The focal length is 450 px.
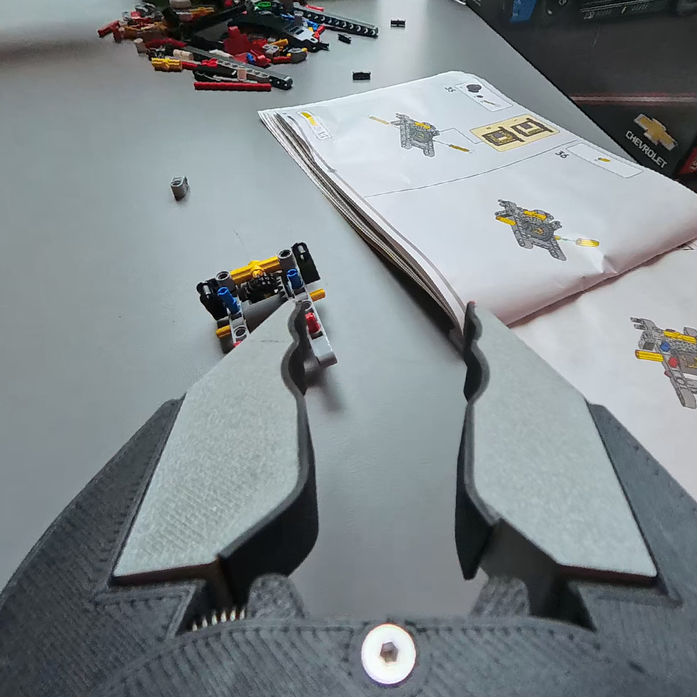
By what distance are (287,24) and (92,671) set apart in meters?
0.525

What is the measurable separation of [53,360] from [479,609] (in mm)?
226

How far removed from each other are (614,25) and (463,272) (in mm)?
262

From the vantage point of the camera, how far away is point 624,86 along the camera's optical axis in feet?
1.034

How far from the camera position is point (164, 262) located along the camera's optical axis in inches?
10.22

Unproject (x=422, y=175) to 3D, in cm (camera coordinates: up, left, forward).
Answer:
(11.6, -5.3, 29.8)

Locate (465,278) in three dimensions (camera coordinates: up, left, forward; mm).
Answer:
(35, -61, 220)

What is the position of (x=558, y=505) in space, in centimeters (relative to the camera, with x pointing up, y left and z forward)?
(-2.5, -3.4, 6.9)

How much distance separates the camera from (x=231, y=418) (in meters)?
0.090

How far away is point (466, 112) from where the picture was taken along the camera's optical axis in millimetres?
359

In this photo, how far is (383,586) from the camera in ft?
0.508

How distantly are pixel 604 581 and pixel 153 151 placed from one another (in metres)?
0.365

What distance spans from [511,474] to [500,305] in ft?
0.504

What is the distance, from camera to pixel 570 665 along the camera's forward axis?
0.047m

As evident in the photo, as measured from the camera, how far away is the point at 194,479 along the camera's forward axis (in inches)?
3.06

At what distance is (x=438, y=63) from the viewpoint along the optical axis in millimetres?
418

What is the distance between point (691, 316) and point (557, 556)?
22.2cm

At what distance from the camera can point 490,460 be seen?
0.077 meters
